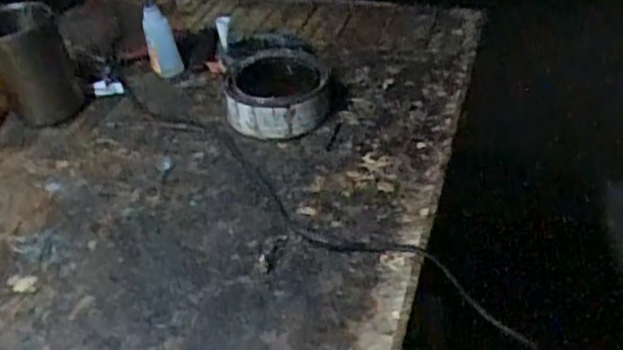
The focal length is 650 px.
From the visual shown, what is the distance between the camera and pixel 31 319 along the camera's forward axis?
0.491 meters

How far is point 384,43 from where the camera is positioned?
2.568ft

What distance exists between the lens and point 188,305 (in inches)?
19.25

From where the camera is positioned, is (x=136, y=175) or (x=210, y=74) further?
(x=210, y=74)

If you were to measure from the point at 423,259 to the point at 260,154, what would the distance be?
0.204m

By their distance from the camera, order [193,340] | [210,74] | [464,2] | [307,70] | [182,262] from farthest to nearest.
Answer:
1. [464,2]
2. [210,74]
3. [307,70]
4. [182,262]
5. [193,340]

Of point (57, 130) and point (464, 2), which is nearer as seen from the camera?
point (57, 130)

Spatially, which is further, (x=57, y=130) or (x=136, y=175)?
(x=57, y=130)

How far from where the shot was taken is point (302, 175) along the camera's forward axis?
1.938ft

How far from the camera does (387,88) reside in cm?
70.4

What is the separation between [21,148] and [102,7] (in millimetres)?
342

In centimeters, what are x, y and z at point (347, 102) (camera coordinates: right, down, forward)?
(3.8, -7.5, 67.3)

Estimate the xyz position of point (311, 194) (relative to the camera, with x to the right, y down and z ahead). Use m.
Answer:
(0.000, 0.017, 0.575)

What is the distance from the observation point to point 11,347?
0.471m

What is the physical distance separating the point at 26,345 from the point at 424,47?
21.28 inches

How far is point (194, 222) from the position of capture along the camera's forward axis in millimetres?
561

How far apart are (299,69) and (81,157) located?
236 millimetres

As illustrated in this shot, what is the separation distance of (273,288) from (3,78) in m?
0.386

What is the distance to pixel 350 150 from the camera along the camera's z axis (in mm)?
619

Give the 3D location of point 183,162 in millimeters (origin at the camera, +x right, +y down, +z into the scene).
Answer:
(-123, -12, 622)

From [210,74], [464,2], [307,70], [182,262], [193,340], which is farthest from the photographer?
[464,2]

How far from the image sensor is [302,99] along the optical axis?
628 millimetres

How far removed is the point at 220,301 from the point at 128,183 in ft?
0.577
